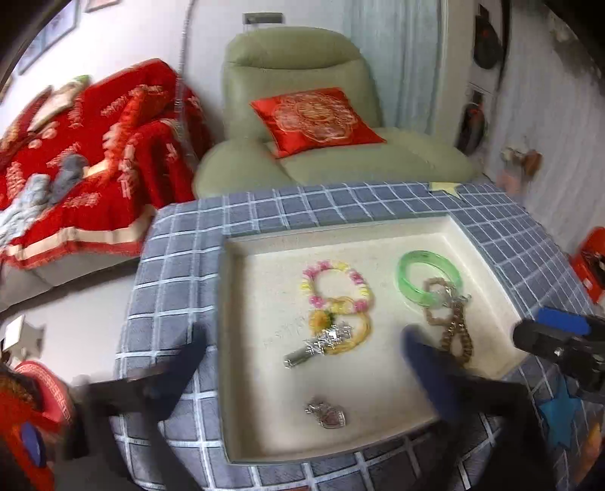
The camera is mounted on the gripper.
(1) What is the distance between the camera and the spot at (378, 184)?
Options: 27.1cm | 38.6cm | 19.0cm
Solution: 38.6cm
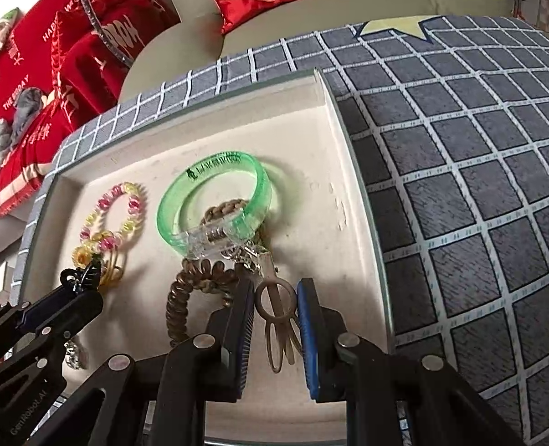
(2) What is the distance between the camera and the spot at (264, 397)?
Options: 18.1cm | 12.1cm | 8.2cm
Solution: 12.1cm
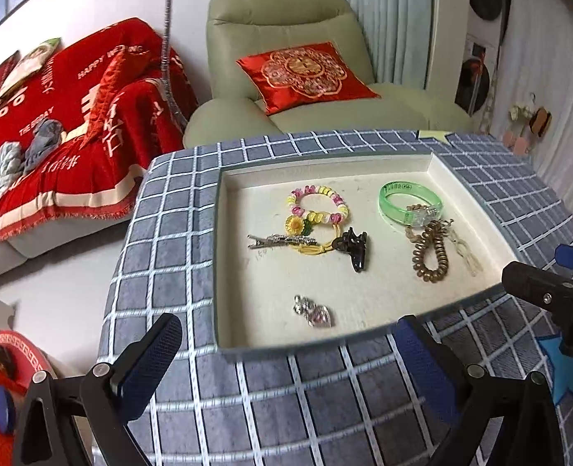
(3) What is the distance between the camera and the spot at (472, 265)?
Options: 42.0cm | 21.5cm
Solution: 21.5cm
